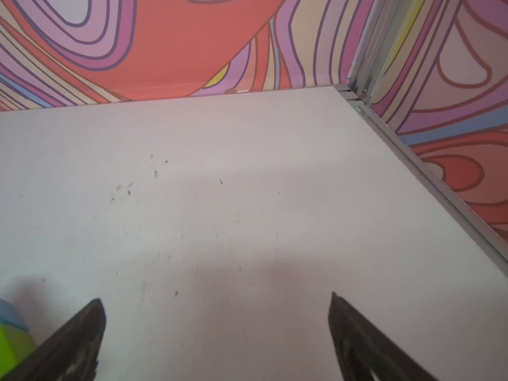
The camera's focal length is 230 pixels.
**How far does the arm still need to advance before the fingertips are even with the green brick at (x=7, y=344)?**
The green brick at (x=7, y=344): 13 mm.

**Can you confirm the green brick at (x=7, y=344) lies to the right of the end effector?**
no

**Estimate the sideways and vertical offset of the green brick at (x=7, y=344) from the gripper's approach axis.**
You'd move 119 mm left and 46 mm down.

